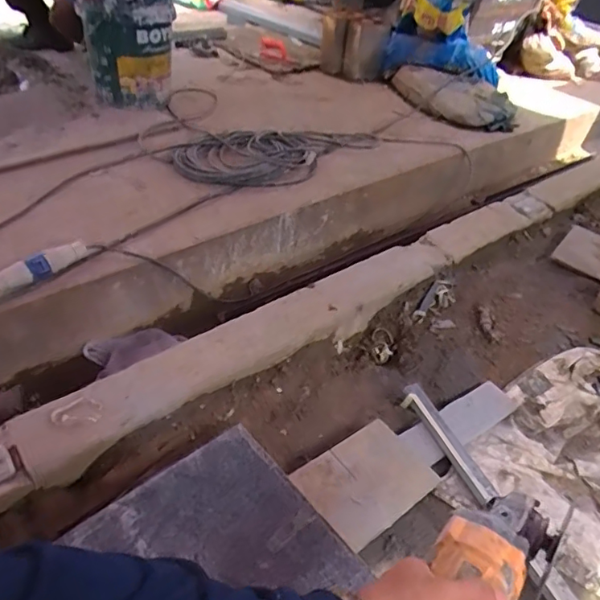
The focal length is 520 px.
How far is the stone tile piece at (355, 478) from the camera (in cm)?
78.2
